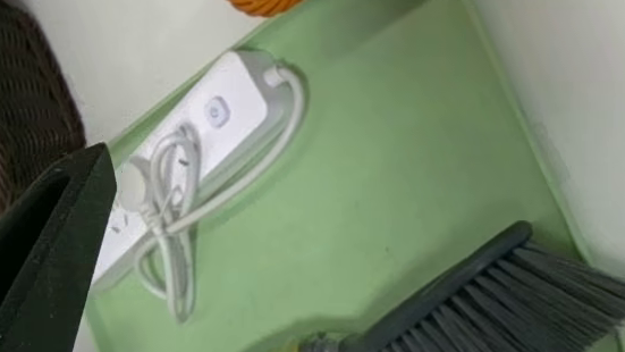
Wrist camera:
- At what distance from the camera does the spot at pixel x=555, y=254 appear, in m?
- 0.338 m.
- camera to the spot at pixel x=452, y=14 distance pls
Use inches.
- 15.0 in.
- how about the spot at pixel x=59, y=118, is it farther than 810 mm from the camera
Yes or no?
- No.
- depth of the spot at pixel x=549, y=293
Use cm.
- 32.7 cm.
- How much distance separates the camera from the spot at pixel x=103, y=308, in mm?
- 575 mm.
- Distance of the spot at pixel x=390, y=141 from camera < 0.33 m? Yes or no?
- No.
